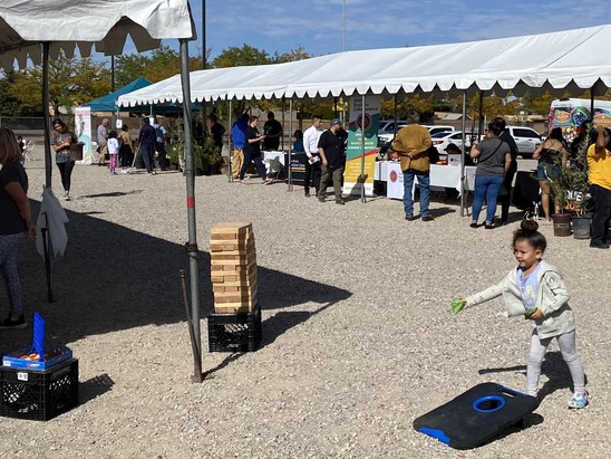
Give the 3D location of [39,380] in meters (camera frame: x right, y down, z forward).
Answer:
(-1.57, 0.89, 4.88)

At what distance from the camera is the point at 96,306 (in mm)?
7818

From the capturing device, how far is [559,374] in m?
5.73

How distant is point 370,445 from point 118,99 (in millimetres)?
25506

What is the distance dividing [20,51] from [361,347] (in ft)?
17.8

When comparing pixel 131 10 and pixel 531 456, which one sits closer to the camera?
pixel 531 456

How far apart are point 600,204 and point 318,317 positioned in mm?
5511

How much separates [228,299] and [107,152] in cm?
2373

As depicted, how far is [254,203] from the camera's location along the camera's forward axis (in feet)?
54.9

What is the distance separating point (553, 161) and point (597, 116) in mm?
6397

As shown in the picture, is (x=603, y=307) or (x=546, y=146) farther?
(x=546, y=146)

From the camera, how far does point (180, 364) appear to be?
5978 millimetres

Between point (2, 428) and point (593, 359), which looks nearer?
point (2, 428)

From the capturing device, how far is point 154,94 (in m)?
25.9

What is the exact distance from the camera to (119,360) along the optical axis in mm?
6097

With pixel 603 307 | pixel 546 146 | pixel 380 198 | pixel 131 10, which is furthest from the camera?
pixel 380 198

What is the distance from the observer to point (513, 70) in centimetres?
1295

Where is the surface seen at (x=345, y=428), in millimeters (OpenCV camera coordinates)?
(236, 1180, 4818)

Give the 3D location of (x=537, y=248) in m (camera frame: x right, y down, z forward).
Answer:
(1.38, 0.11, 4.76)

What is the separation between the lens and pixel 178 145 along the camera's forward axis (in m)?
25.4

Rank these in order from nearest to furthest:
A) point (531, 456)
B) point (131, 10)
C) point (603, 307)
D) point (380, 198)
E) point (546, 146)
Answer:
point (531, 456), point (131, 10), point (603, 307), point (546, 146), point (380, 198)

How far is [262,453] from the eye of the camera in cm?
448

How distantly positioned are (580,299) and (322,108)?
44.9 m
